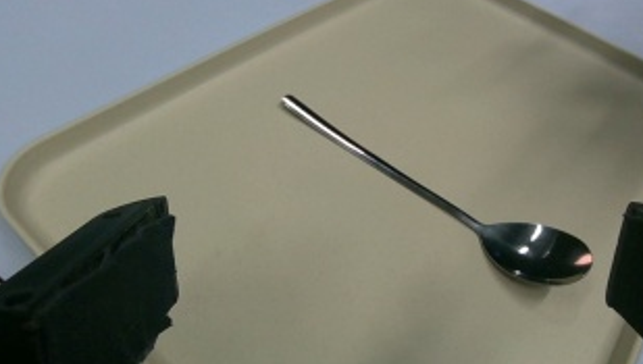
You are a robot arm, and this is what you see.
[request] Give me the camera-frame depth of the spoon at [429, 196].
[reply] about 23.6 cm
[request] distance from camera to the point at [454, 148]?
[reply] about 26.4 cm
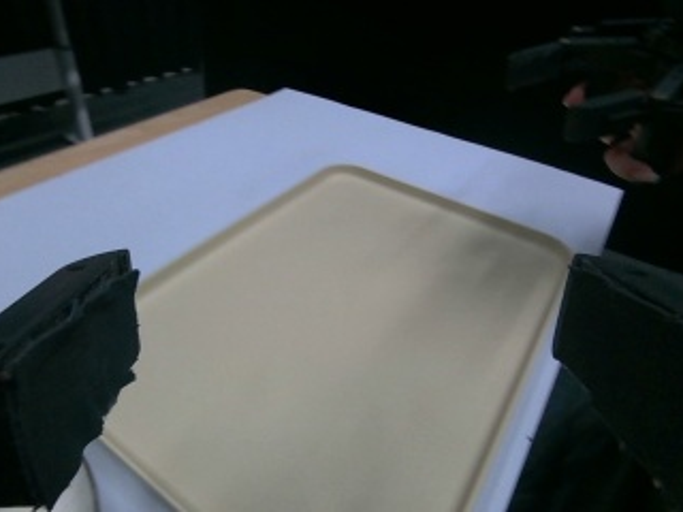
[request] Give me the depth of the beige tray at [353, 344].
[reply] about 33.1 cm
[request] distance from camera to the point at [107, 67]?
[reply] about 219.4 cm
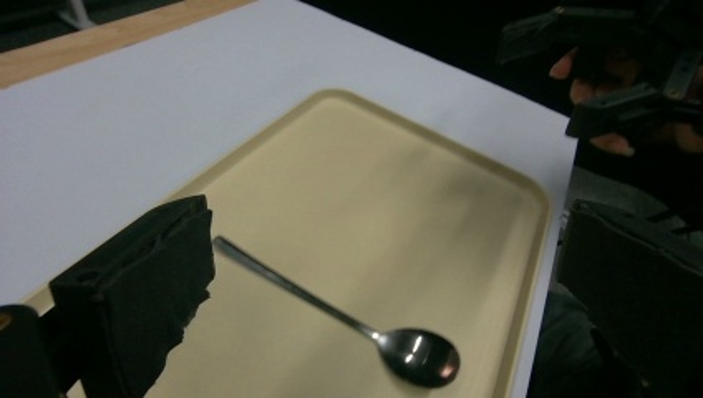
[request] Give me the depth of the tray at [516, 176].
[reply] about 36.1 cm
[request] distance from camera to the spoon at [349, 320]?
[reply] about 24.0 cm
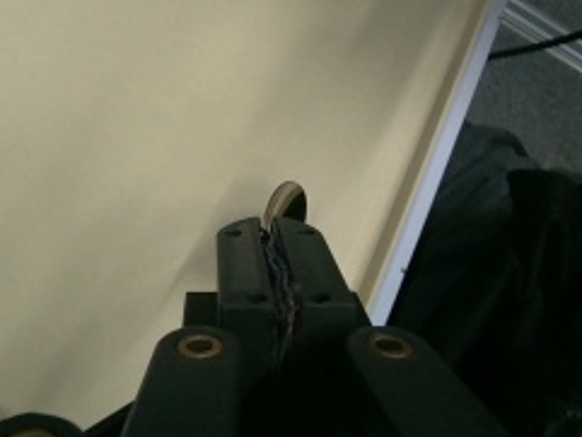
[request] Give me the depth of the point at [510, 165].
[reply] about 41.0 cm
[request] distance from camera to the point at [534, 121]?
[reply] about 125.7 cm
